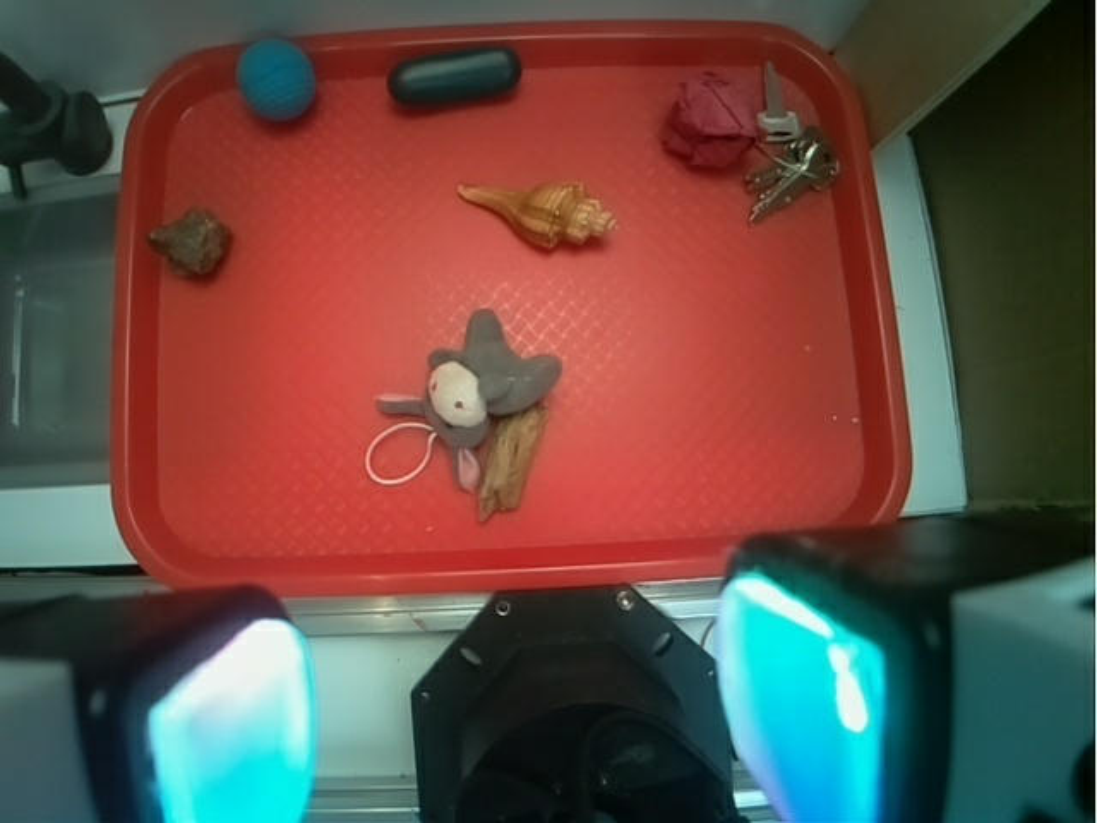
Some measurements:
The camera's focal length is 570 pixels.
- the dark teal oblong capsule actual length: 7.8 cm
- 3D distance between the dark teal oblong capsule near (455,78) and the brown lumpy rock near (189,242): 17.7 cm
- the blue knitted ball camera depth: 30.2 cm
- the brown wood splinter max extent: 6.0 cm
